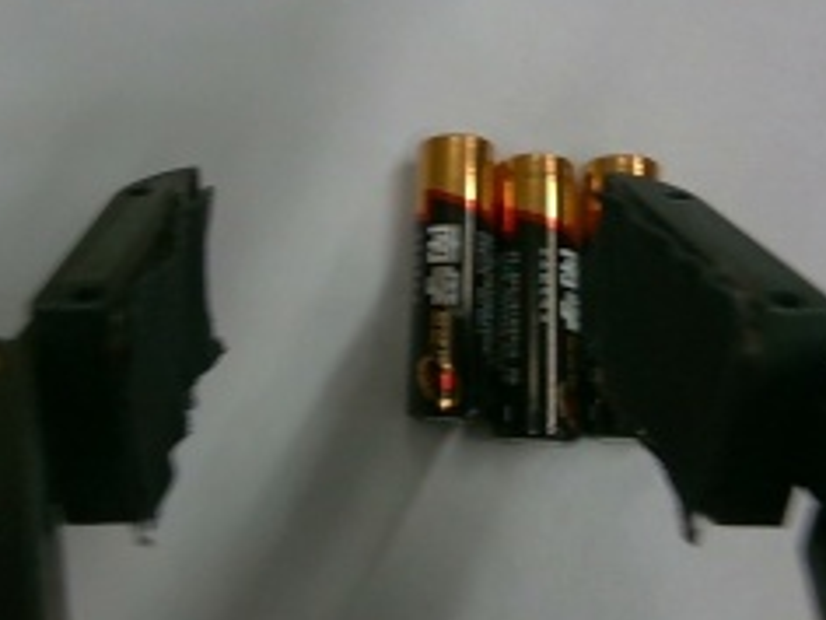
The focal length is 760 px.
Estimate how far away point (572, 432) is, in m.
0.123
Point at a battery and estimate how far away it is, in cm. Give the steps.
Pixel: (456, 162)
Endpoints: (448, 419), (459, 135)
Apparent span = √((459 - 448)² + (419 - 135)²) = 284 px
True span ≈ 5.0 cm
Distance = focal length · true span / apparent span = 760 · 5.0 / 284 = 13.4 cm
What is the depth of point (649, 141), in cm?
15.0
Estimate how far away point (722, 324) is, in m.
0.073
